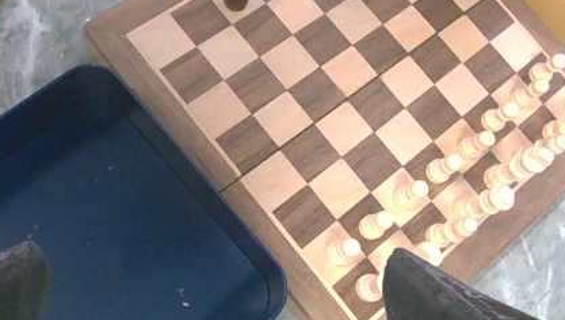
What's the distance from my viewpoint to the point at column 282, row 113?
39.2 centimetres
Can you estimate how far the point at column 87, row 221 is from the point at column 282, row 113?
14.5 centimetres
How far back from the lens is the point at column 121, row 160?
37.9 centimetres
Can you tell how far the point at column 87, row 221 is from the camera?
36.2 centimetres
Measure how far the point at column 251, row 22 and the point at column 38, row 162 are from each other.
17.1 centimetres
What's the straight distance from the point at column 31, row 304 over to the point at column 216, row 185?
23.4 centimetres
In this picture, how far from the camera is the point at column 251, row 22?
40.8 centimetres
Can you tell how far the point at column 216, row 185 is from the camera?
36.6 centimetres
